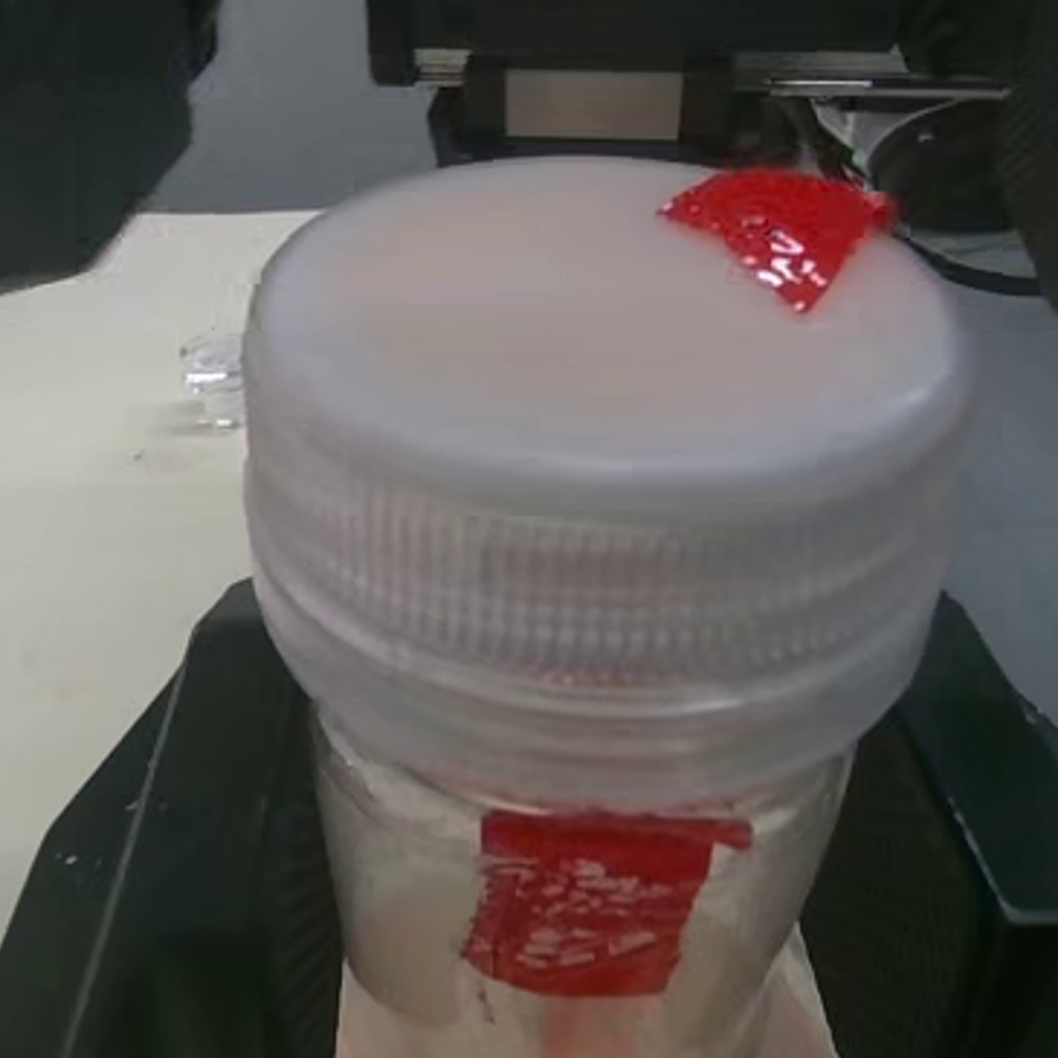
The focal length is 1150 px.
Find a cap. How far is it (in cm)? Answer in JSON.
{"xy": [508, 613], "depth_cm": 5.1}
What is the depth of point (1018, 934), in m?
0.054
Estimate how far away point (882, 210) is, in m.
0.063
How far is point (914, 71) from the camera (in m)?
0.111
